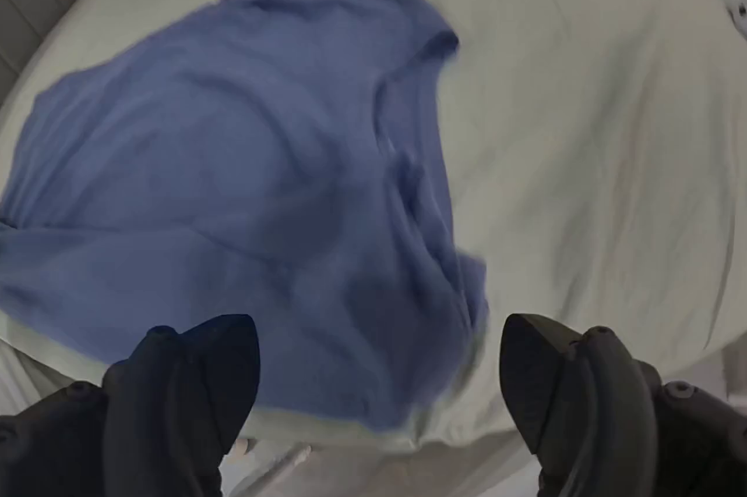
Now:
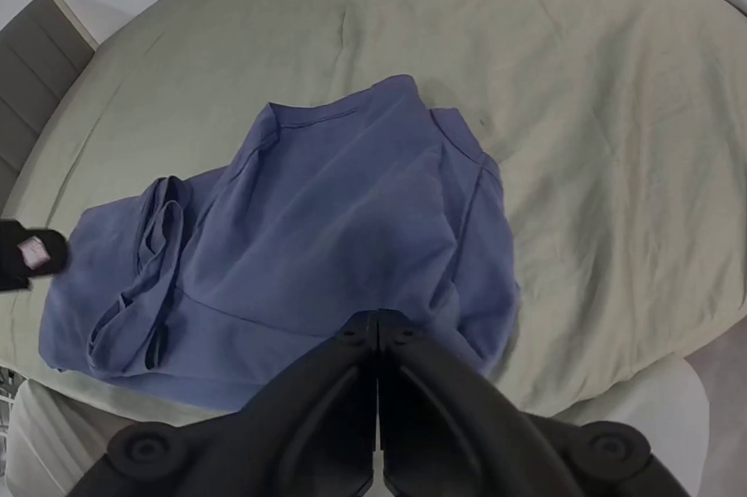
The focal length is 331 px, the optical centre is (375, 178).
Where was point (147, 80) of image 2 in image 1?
[130, 26]
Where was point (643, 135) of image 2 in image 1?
[638, 161]
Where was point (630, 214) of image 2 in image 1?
[611, 242]
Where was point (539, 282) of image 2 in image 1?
[510, 300]
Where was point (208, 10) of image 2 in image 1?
out of view
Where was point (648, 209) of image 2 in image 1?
[630, 239]
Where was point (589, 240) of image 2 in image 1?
[567, 264]
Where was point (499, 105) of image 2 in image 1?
[495, 104]
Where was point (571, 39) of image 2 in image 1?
[580, 44]
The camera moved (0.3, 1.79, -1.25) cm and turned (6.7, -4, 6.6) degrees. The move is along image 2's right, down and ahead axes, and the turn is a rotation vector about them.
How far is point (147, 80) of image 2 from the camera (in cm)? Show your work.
Same point in image 1: (130, 26)
Lens distortion: too large to triangulate
Depth by eye ≈ 46.3 cm
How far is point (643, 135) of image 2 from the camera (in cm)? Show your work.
Same point in image 1: (638, 161)
Lens distortion: too large to triangulate
Depth by eye ≈ 18.3 cm
